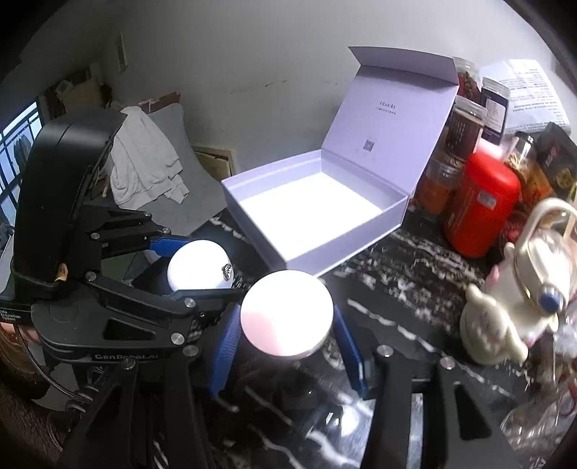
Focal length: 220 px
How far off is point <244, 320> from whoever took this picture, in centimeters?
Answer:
11.2 cm
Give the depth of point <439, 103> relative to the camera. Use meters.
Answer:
0.232 m
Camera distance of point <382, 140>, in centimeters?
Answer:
32.6 cm
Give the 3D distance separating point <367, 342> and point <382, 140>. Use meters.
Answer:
0.358 m
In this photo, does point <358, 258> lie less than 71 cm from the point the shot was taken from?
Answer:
yes
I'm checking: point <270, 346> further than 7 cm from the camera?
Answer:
yes
